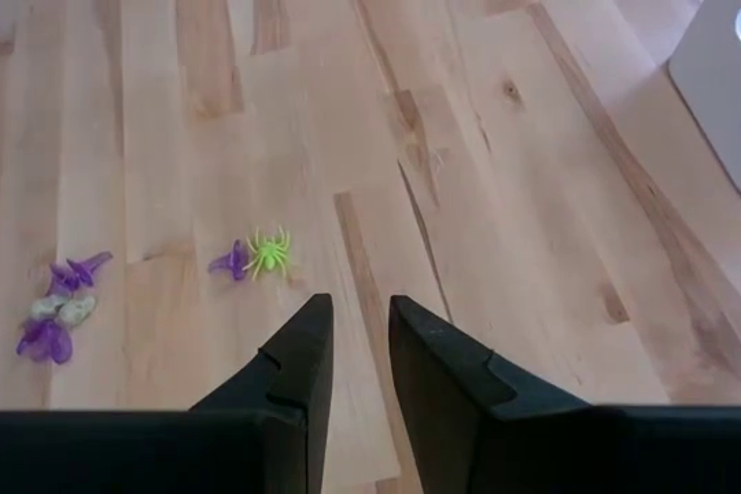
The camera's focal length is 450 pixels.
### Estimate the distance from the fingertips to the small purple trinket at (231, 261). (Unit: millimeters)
Roughly 164 millimeters

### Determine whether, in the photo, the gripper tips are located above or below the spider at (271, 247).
Below

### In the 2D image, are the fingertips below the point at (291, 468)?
No

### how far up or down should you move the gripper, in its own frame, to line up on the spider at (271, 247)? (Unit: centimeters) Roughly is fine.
Down: 4 centimeters

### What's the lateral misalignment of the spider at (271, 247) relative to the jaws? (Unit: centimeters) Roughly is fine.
Left: 4 centimeters

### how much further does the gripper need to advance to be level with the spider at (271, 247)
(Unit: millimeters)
Roughly 147 millimeters

